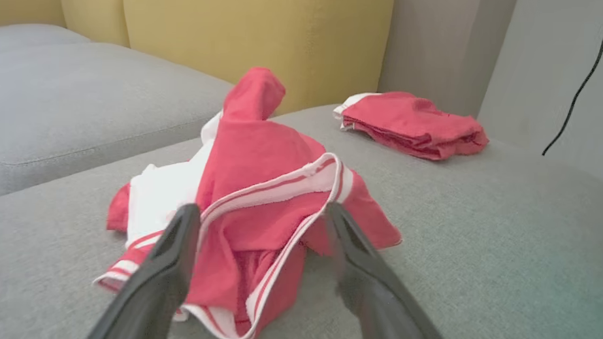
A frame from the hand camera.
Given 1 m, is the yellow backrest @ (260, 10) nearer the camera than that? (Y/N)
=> Y
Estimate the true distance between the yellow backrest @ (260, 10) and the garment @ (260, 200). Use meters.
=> Somewhere around 0.693 m.
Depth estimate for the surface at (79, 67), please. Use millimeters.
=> Maybe 781 mm.
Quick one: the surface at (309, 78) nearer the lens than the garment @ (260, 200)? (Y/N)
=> N
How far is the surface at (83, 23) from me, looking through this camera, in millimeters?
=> Somewhere near 1739 mm.
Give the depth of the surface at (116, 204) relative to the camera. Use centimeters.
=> Its depth is about 22.3 cm.
